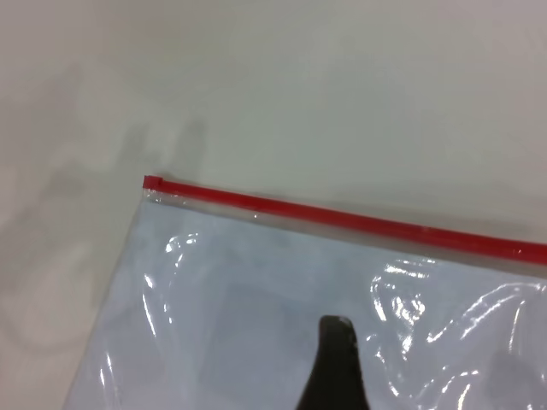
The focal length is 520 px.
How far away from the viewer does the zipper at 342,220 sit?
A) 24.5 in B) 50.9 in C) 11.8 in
C
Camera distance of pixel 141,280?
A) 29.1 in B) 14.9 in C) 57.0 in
B
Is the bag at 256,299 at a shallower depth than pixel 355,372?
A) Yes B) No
B
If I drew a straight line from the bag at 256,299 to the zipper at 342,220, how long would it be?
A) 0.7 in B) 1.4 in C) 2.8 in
C
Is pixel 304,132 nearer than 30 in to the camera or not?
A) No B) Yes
B
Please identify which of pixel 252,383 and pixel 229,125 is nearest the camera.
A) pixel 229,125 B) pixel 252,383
B
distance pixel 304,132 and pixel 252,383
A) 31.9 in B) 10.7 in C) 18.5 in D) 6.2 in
D
